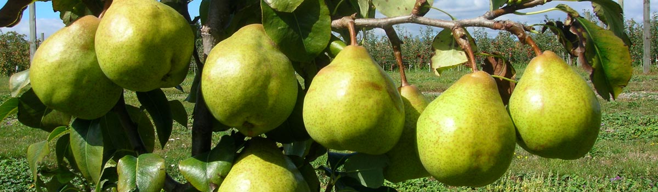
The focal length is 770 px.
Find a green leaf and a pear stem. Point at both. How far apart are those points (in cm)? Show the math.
Green leaf: pixel (606, 60), depth ~ 61.8 cm
Pear stem: pixel (397, 52), depth ~ 65.5 cm
Gap in the image plane ~ 16.6 cm
Depth gap = 65.5 - 61.8 = 3.7 cm
Straight-line distance = sqrt(gap in the image plane**2 + depth gap**2) = sqrt(16.6**2 + 3.7**2) = 17.0 cm
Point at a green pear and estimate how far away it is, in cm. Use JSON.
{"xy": [466, 133], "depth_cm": 56.1}
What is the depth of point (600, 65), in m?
0.620
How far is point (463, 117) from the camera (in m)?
0.569
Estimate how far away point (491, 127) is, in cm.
56.5
